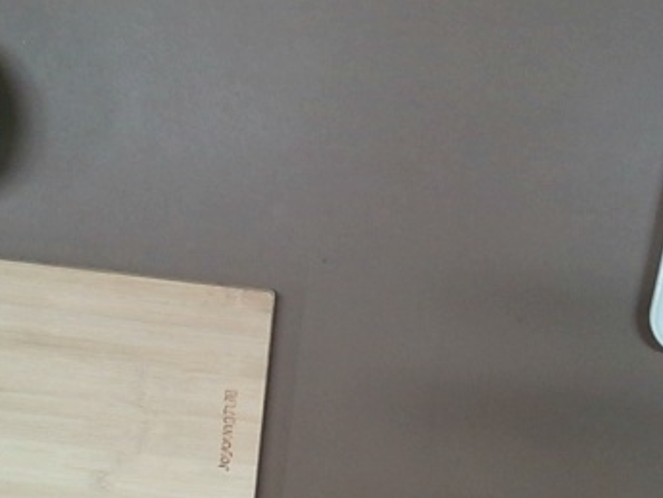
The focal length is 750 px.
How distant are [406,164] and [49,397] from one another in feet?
1.135

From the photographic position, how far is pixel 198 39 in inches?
23.33

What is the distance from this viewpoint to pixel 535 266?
600 millimetres

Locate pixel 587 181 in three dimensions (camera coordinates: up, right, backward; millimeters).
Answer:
(53, 205, -593)

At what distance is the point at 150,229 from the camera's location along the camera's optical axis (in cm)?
60.6

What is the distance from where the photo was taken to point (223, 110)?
597mm

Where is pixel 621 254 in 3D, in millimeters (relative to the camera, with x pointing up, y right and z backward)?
(-5, 236, -597)

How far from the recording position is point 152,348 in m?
0.602

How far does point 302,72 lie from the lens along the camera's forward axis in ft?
1.943

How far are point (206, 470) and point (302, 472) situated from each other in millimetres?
80

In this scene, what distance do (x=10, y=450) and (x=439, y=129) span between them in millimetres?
438

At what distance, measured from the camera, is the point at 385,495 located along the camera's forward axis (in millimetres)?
620

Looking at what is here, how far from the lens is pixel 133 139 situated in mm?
601

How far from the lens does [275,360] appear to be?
61.2 cm

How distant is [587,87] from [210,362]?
0.370 metres

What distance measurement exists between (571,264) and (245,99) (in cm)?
29.2

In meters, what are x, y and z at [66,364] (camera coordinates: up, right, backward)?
(-0.094, -0.215, -0.606)

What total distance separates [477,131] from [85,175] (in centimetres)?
31.2
